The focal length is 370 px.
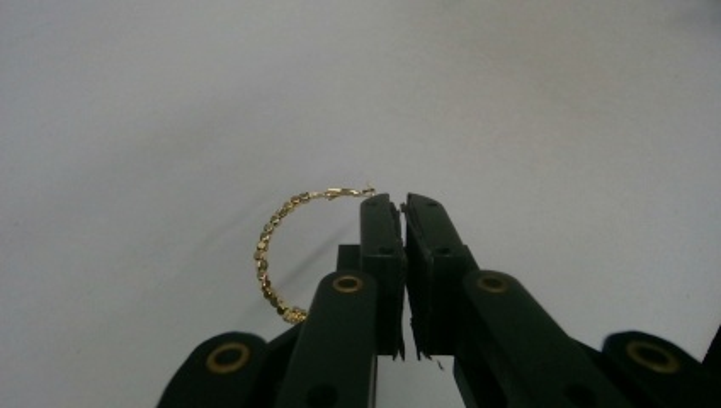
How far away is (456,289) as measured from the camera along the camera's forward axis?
0.077 metres

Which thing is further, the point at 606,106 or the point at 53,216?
the point at 606,106

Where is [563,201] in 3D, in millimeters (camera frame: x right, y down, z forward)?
(97, -1, 176)

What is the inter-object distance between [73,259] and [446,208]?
0.151m

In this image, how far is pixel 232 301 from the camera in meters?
0.139

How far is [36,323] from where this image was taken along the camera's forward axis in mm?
128

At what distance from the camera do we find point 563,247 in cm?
16.5

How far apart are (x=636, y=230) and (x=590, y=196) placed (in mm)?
25

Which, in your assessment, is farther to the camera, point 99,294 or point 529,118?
point 529,118

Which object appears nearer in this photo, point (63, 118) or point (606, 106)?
point (63, 118)

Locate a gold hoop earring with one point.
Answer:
(271,255)

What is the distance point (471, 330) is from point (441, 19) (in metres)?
0.207

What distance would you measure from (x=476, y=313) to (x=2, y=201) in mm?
181

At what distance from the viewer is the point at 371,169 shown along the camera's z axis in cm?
17.1

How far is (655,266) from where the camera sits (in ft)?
0.547

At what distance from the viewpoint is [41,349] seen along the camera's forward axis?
0.411 ft

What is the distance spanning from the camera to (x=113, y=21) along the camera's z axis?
0.190m

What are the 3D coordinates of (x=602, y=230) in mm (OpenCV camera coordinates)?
(113, 12, 172)
